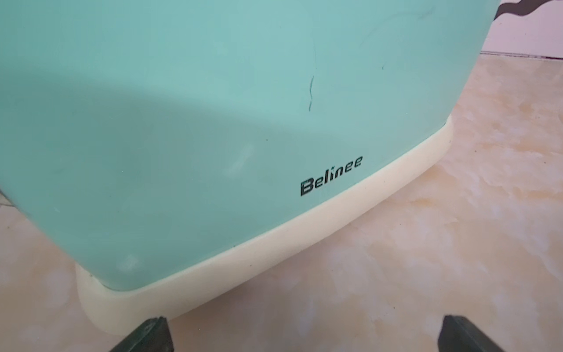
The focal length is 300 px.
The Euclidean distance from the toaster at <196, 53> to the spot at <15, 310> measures 7.2 inches.
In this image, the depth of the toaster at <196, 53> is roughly 3.5 inches.
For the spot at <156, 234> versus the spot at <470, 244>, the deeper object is the spot at <470, 244>.
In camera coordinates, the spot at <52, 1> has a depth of 2.7 inches.
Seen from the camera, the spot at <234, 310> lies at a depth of 6.8 inches.
